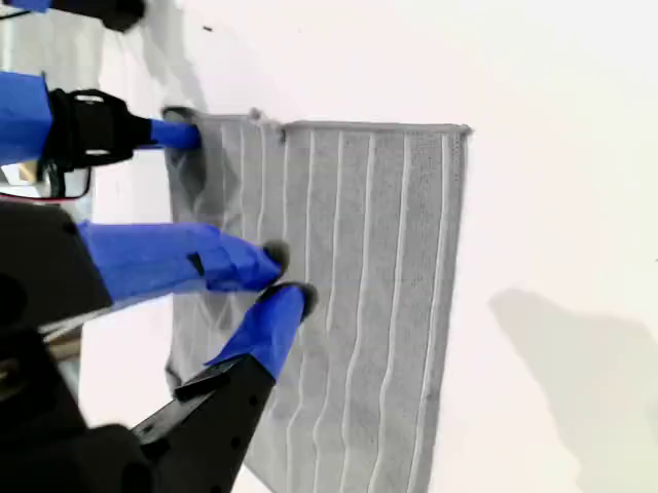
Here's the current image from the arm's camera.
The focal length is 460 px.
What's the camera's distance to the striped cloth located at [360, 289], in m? Looks like 0.308m.
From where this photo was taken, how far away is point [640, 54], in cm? Roughly 18.1cm from the viewpoint.
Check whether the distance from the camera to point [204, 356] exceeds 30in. no
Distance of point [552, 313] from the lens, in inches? About 8.4in.
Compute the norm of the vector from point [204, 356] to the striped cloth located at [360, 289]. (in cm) approx 25.5cm
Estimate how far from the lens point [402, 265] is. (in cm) Approximately 27.9cm.
